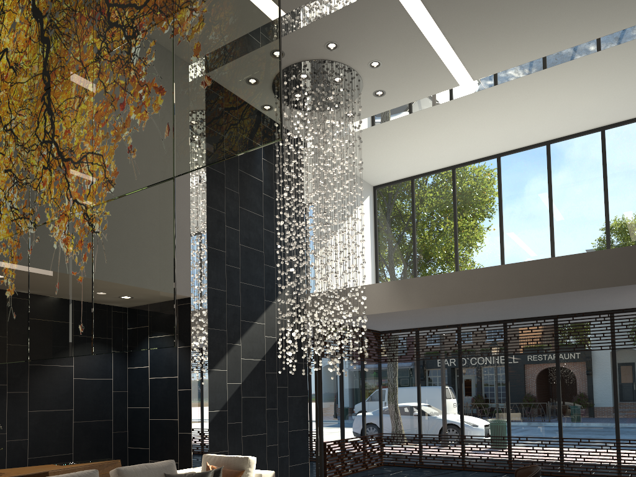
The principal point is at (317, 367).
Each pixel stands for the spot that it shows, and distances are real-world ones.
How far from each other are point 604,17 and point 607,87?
1711 mm

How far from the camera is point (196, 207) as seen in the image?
7132 millimetres

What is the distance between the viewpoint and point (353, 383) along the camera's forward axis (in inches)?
408

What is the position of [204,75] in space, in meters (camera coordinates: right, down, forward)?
(-0.36, -0.93, 1.72)

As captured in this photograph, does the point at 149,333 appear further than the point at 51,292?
No

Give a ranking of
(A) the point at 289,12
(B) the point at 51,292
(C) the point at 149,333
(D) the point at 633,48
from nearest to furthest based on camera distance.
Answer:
(C) the point at 149,333, (B) the point at 51,292, (A) the point at 289,12, (D) the point at 633,48

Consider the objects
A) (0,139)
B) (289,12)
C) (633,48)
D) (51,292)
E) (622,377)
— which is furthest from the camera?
(622,377)

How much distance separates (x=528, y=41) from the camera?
6819 millimetres

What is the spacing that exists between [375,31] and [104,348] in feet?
20.8

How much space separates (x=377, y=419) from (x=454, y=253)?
367cm

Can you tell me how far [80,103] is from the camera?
210 centimetres

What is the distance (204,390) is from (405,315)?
3.76 metres

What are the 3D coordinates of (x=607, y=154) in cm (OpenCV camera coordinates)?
(488, -359, 904)

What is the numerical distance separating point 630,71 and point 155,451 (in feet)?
27.7

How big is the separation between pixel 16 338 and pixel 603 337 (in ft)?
29.7

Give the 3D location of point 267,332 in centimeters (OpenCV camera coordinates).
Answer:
(-78, -53, 826)

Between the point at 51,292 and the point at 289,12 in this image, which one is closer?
the point at 51,292

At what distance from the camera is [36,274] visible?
7.34 ft

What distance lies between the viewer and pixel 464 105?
8.33 metres

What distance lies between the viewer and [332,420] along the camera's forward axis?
31.8 ft

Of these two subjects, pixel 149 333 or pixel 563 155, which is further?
pixel 563 155

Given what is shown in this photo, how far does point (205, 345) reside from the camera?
23.5ft

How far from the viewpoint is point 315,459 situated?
918cm
